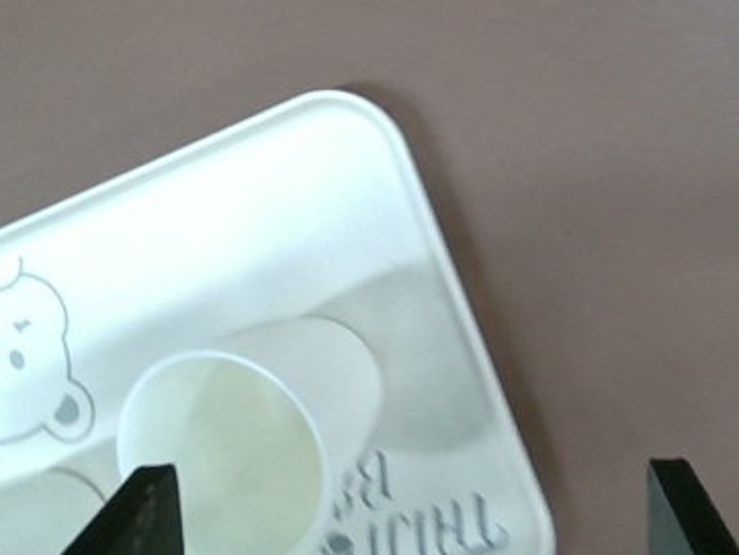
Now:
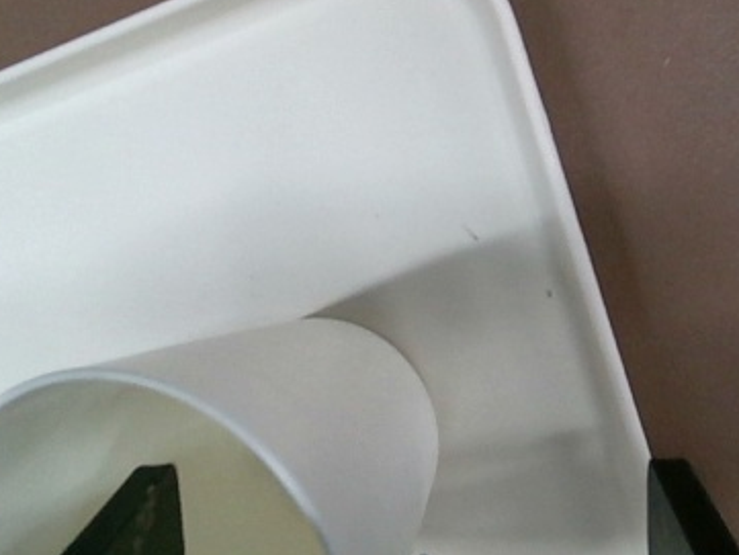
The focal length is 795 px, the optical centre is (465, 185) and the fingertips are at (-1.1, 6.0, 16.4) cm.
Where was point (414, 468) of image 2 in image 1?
[365, 399]
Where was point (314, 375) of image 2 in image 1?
[302, 347]
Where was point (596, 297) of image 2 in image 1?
[463, 304]
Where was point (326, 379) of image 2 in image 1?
[309, 349]
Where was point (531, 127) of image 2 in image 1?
[418, 207]
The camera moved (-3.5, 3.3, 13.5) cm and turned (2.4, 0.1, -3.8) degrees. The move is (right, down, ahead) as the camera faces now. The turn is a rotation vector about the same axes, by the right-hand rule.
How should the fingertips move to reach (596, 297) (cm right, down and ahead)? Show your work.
Match in image 1: (463, 304)
Lens distortion: small
Corrected for the turn = (463, 304) rotated by (-2.4, -0.1, 3.8) degrees = (453, 338)
Disparity in x = 453 - 596 = -143 px
Pixels from centre = 453 - 465 = -12 px
Depth = (focal length * move right - pixels from centre * move ahead) / disparity = (795 * (-3.5) - (-12) * 13.5) / (-143) = (-2782.5 - (-162)) / (-143) = -2620.5 / (-143) = 18.3 cm
Right of the camera = (x - centre x) * depth / focal length = (596 - 465) * 18.3 / 795 = 3.0 cm
Down from the camera = (y - centre y) * depth / focal length = (297 - 185) * 18.3 / 795 = 2.6 cm
From the fingertips = (right, down, depth) - fingertips = (3.0, 2.6, 18.3) - (-1.1, 6.0, 16.4) = (4.1, -3.4, 1.9) cm
Between the fingers? no
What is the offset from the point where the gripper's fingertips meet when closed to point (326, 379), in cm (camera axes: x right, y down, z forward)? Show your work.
Match in image 1: (309, 349)
Lens distortion: small
Corrected for the turn = (309, 349) rotated by (-2.4, -0.1, 3.8) degrees = (294, 373)
Disparity in x = 294 - 326 = -32 px
Pixels from centre = 294 - 465 = -171 px
Depth = (focal length * move right - pixels from centre * move ahead) / disparity = (795 * (-3.5) - (-171) * 13.5) / (-32) = (-2782.5 - (-2308.5)) / (-32) = -474 / (-32) = 14.8 cm
Right of the camera = (x - centre x) * depth / focal length = (326 - 465) * 14.8 / 795 = -2.6 cm
Down from the camera = (y - centre y) * depth / focal length = (379 - 185) * 14.8 / 795 = 3.6 cm
From the fingertips = (right, down, depth) - fingertips = (-2.6, 3.6, 14.8) - (-1.1, 6.0, 16.4) = (-1.5, -2.4, -1.6) cm
Between the fingers? no
